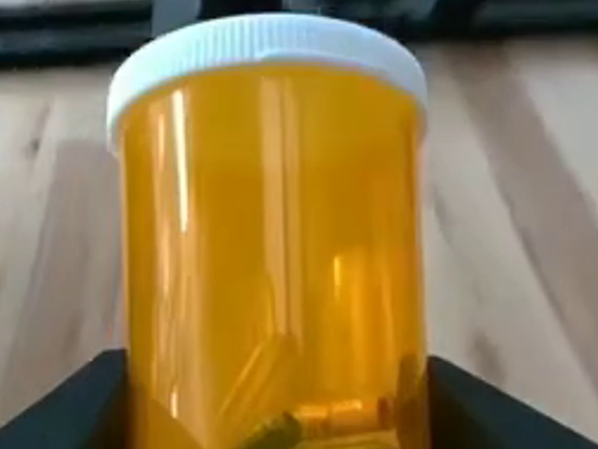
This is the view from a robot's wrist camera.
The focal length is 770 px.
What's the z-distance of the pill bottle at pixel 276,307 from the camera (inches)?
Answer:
3.4 inches
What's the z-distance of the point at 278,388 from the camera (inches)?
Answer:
3.4 inches
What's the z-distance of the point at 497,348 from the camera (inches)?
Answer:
13.7 inches
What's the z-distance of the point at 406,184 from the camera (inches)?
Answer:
3.9 inches
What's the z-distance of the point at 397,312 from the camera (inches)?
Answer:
3.7 inches
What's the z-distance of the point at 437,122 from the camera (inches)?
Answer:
18.8 inches
